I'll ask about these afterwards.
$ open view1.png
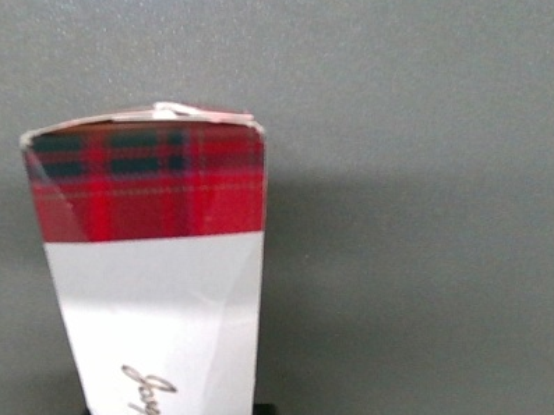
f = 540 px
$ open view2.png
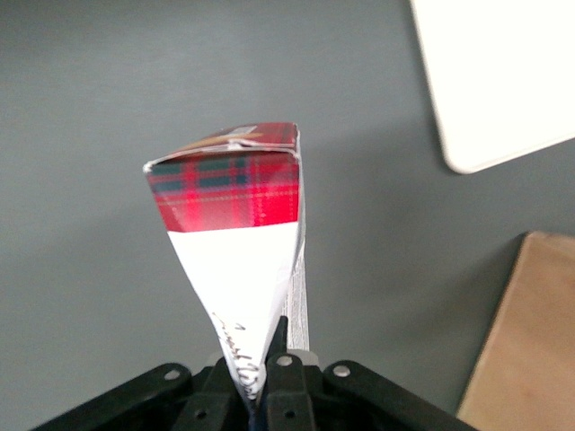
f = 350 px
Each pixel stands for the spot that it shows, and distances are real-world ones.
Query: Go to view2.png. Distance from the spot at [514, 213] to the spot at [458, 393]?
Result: Roughly 32.3 cm.
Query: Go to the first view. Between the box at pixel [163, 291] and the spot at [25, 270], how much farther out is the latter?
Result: by 9.1 cm
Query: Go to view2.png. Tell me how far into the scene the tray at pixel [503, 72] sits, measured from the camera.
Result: It's 41.8 cm away.
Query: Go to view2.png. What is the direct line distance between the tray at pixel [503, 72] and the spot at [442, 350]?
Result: Looks like 41.0 cm.
